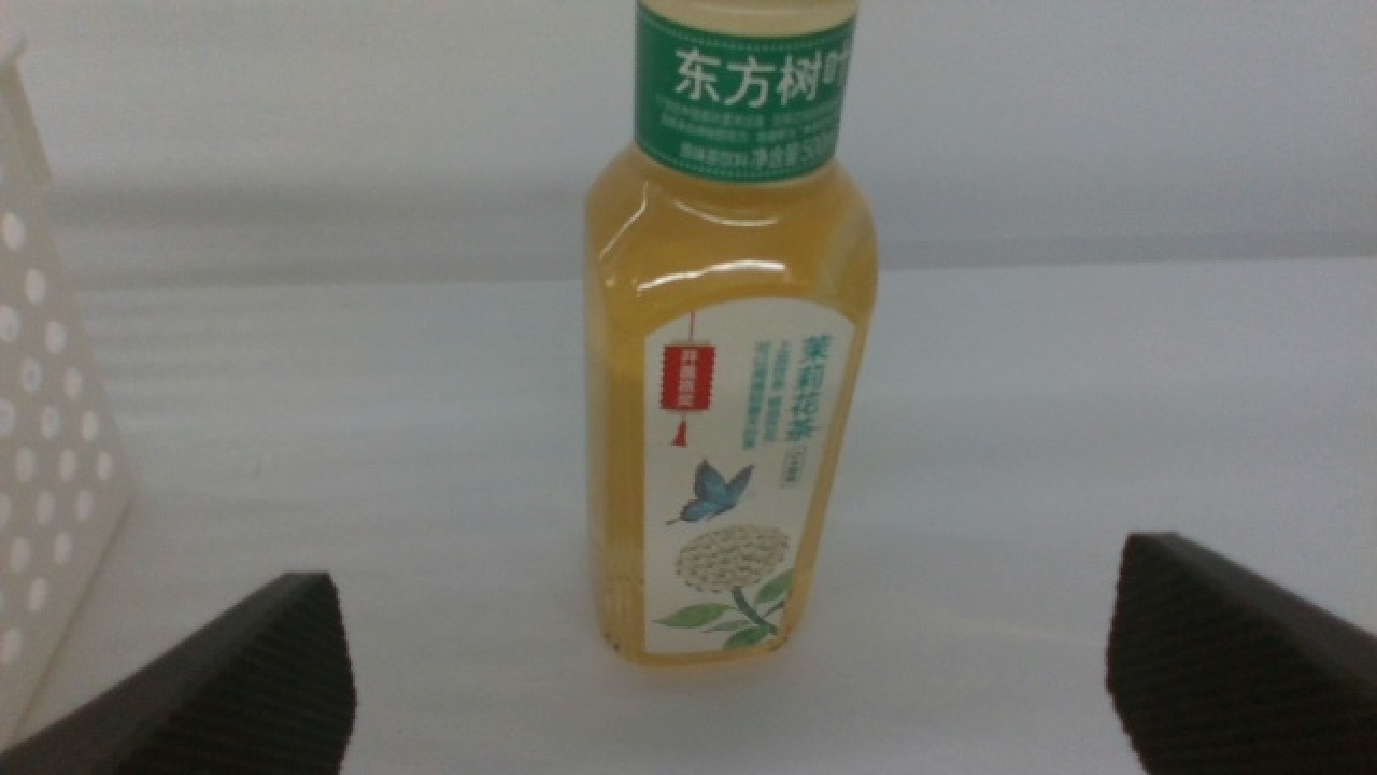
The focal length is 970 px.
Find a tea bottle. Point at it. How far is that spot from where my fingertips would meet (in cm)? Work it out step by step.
Where the fingertips would meet: at (729, 626), depth ≈ 11.9 cm
Tea bottle: at (736, 358), depth ≈ 19.8 cm
Ahead = object depth - fingertip depth = 19.8 - 11.9 = 7.9 cm
Right of the fingertips ≈ 0.4 cm
Down from the fingertips ≈ -3.6 cm
Total distance = sqrt(ahead^2 + right^2 + down^2) = sqrt(7.9^2 + 0.4^2 + (-3.6)^2) = 8.7 cm
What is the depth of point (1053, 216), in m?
0.493
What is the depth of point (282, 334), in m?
0.378
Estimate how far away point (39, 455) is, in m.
0.233
